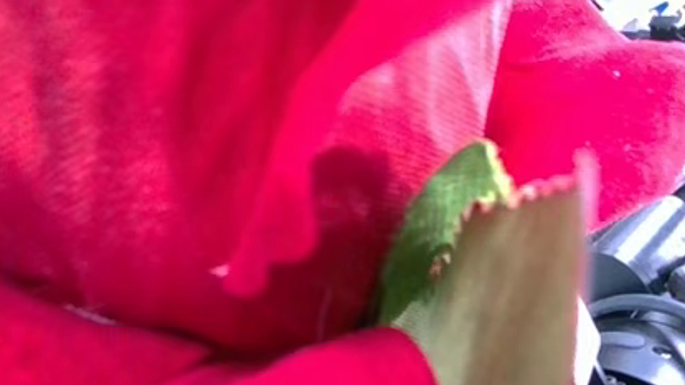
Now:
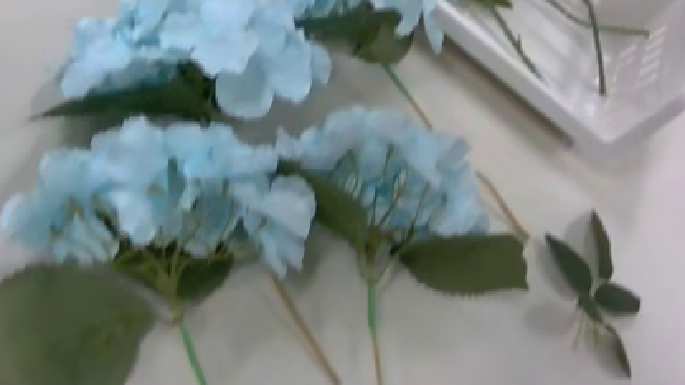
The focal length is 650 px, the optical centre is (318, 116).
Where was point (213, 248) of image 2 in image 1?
out of view
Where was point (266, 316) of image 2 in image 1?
out of view
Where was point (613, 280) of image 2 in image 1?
out of view
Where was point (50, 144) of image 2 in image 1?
out of view
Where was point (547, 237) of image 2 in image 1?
out of view
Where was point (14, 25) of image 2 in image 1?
out of view
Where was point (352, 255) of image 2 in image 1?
out of view
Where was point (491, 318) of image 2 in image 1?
out of view
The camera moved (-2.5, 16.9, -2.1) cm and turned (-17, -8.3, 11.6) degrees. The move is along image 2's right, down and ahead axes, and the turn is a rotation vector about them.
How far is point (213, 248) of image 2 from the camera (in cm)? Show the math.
In image 1: out of view, so can't triangulate
Depth ≈ 39.2 cm
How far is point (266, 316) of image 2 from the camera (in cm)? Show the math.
In image 1: out of view, so can't triangulate
Depth ≈ 41.7 cm
